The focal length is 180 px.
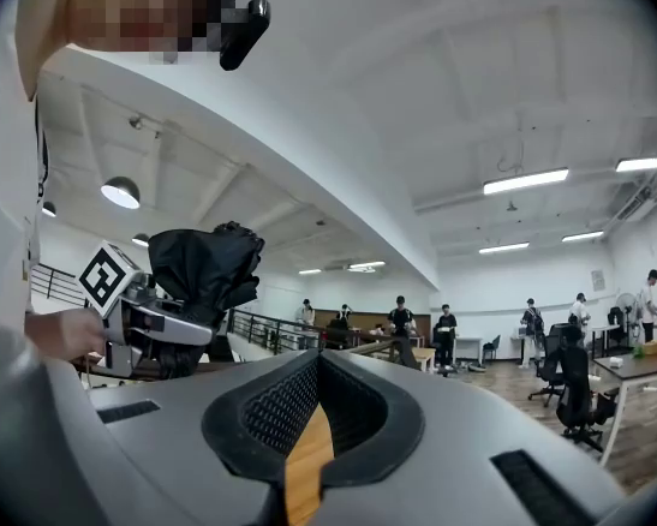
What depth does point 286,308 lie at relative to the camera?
6837 millimetres

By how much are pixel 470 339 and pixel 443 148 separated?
17.191ft

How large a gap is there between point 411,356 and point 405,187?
2898 mm

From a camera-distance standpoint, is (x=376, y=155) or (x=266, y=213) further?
(x=266, y=213)

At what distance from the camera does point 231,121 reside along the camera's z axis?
77.9 cm

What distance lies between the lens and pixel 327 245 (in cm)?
602.5

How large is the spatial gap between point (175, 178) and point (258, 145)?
4305 mm

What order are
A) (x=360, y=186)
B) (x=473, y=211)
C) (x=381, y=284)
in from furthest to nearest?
(x=381, y=284)
(x=473, y=211)
(x=360, y=186)

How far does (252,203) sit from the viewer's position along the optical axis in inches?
173.90

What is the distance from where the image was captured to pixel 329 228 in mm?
4997

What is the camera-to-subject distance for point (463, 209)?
3.44m

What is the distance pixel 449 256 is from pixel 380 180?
15.659 ft

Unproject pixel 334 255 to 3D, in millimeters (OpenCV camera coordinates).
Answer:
(227, -295, 6859)

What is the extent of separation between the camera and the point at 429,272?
4.14m

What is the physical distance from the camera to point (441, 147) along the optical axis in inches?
87.47

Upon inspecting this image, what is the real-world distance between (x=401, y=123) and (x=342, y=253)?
490.2 cm

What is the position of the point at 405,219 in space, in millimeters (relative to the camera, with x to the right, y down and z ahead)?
(1298, -736, 2880)

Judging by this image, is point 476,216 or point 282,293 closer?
point 476,216

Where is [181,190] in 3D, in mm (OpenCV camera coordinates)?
(-3928, -1928, 3872)

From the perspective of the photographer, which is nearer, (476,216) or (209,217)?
(476,216)

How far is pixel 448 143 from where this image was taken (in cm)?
212.0

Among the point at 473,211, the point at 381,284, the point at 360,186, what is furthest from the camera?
the point at 381,284

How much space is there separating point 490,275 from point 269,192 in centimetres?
673.5
